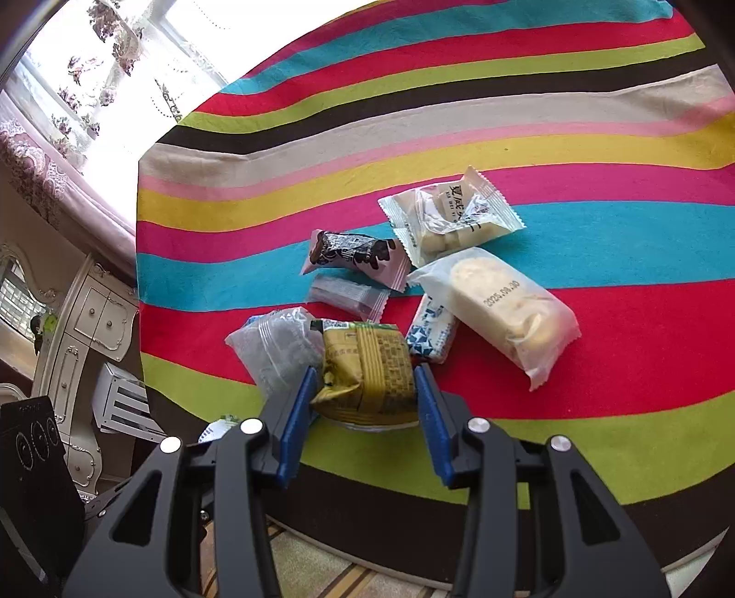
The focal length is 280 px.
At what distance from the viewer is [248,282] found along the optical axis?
26.7cm

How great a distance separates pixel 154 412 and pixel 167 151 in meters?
0.37

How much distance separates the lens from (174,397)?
24.9 cm

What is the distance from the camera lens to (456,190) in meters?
0.17

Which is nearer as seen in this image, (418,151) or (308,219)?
(418,151)

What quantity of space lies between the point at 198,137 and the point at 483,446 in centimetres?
49.5

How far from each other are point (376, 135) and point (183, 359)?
333 mm

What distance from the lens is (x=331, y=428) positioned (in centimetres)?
15.4

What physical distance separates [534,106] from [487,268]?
22.0 cm

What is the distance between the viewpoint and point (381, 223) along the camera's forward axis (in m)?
0.21

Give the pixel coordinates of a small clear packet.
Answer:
(347, 296)

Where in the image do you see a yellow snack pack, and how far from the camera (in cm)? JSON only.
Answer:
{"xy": [368, 372], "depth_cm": 11.8}

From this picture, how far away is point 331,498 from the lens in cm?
13.1

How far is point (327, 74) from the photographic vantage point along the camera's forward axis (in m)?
0.33

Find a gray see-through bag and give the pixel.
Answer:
(278, 347)

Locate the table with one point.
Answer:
[597, 115]

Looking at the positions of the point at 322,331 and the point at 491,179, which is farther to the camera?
the point at 491,179

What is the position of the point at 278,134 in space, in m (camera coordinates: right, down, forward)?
(-0.130, -0.246, 0.346)

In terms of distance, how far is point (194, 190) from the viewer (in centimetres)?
32.6

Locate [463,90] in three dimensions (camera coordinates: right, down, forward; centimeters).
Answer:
(11.1, -24.3, 24.3)

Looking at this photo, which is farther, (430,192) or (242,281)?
(242,281)
